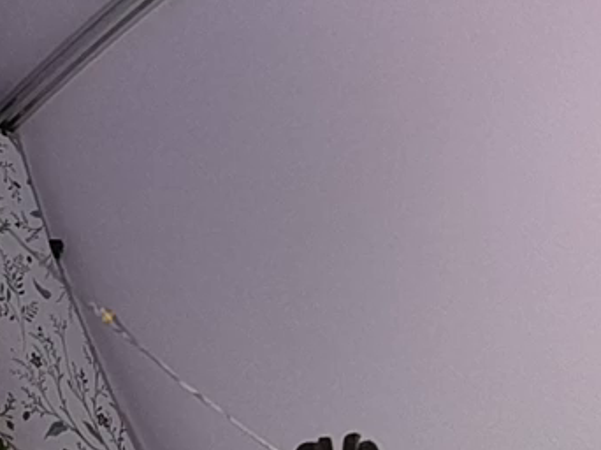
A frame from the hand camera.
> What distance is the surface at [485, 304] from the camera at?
508 mm or so.
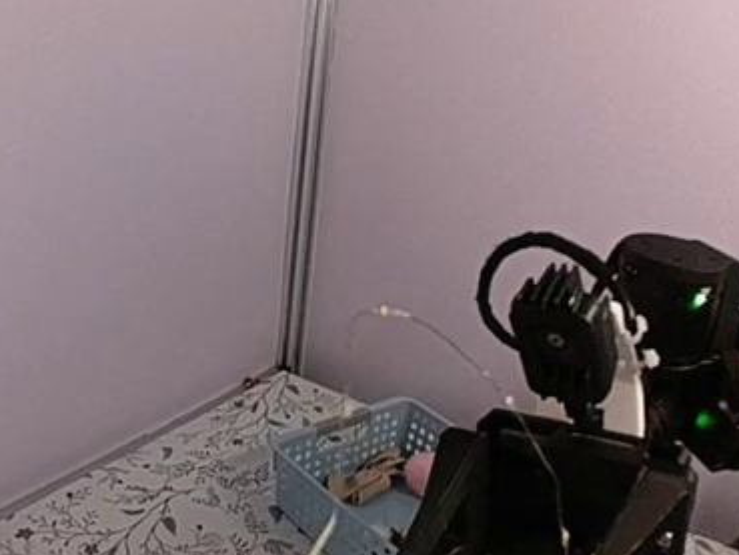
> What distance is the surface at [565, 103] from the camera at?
794 mm or so.
